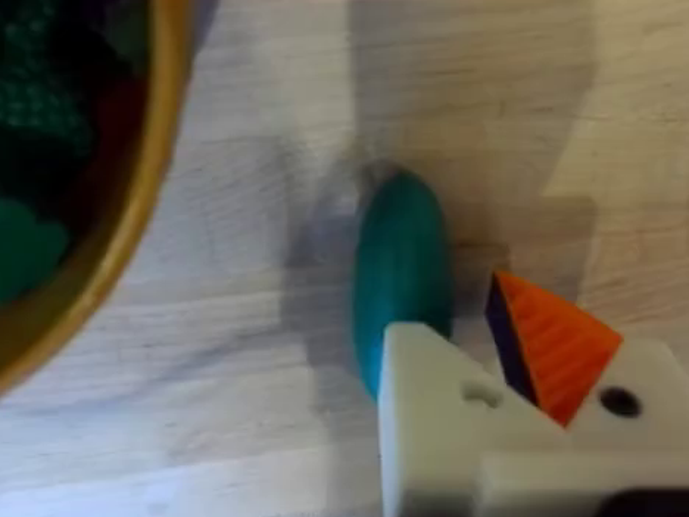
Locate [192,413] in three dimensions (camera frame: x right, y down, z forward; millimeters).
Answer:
(-60, 61, 211)

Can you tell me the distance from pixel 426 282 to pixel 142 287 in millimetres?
94

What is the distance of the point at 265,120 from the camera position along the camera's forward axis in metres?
0.157

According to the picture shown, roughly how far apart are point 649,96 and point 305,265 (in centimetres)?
12.5

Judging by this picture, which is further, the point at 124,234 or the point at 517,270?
the point at 517,270

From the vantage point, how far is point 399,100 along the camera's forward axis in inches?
6.27

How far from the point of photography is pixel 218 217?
0.561ft

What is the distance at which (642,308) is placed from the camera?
21.6 cm

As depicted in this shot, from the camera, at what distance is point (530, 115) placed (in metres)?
0.167

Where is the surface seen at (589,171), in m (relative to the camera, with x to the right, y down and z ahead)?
(0.084, -0.030, 0.180)

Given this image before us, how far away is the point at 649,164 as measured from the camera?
182 mm

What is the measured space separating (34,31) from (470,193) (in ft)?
0.429

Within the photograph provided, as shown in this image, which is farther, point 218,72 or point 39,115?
point 218,72

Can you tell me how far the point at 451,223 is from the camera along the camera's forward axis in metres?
0.183

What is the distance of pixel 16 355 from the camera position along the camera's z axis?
0.237ft

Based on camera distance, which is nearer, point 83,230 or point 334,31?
point 83,230

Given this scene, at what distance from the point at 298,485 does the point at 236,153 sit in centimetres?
15.7

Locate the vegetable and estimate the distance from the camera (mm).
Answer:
(401, 282), 174 mm

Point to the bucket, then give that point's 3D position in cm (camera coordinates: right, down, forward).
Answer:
(115, 246), at (-2.6, -0.1, 6.3)
